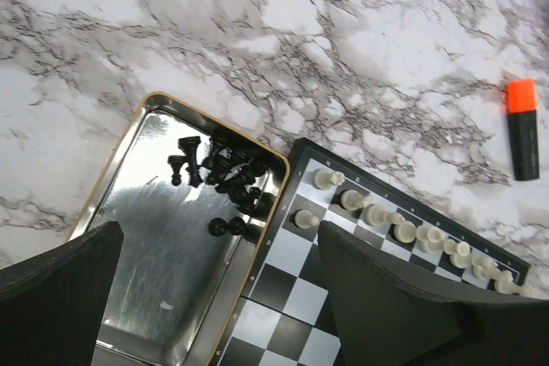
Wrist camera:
[request] Looking down from my wrist, is the board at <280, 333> off to my left? Yes or no?
[reply] no
[request] Tool tip moves 0.9 in along its heading. Still short of the silver metal tray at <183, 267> afterwards? Yes or no?
[reply] yes
[request] How far would the fingers have to move in a straight line to touch the black pawn at <176, 160>? Report lengths in inches. A rough figure will do. Digits only.
[reply] 5
[request] For the next grasp on the silver metal tray, shift left or shift right?
[reply] left
